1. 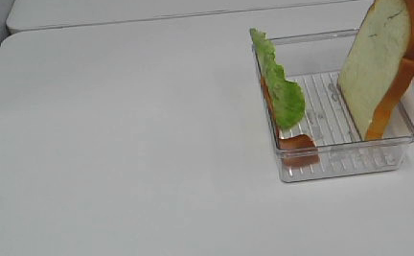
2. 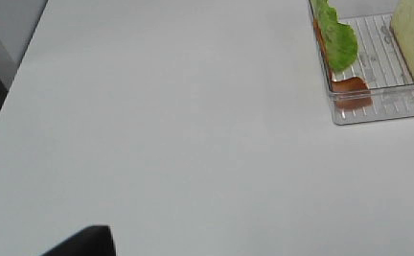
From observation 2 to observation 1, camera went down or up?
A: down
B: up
B: up
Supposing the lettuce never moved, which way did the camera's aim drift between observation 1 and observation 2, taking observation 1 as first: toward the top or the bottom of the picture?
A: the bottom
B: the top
A: the bottom
